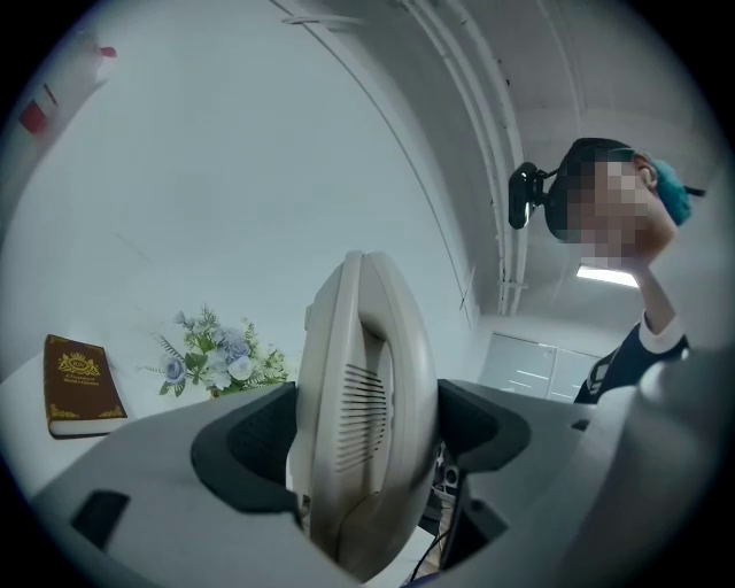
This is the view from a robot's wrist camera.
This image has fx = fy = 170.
further back: the point at <275, 183> or the point at <525, 285>: The point at <525, 285>
lens-to-point at <500, 310> distance: 2.51 metres
the point at <349, 154> camera distance: 0.58 metres
the point at <458, 354> or the point at <446, 333> nearer camera: The point at <446, 333>
